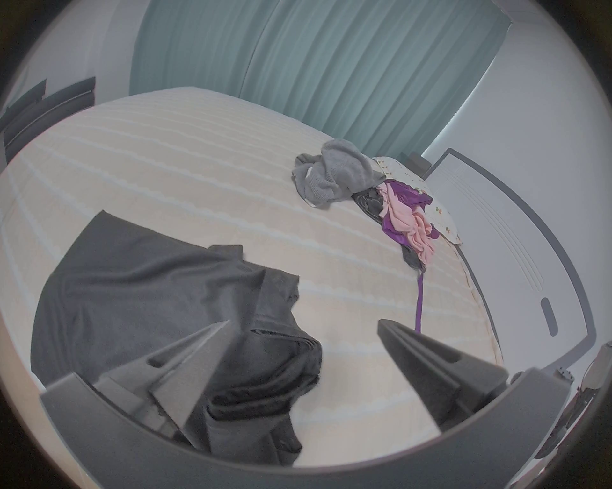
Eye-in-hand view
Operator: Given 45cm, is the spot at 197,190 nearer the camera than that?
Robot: yes
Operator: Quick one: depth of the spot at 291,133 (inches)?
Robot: 26in, roughly.
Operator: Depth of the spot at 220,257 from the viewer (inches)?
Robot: That's 7in.
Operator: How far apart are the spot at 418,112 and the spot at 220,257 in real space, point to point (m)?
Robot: ~1.74m
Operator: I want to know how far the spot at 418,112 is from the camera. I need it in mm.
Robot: The spot at 418,112 sits about 973mm away.
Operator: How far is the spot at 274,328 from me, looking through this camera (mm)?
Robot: Somewhere near 156mm.
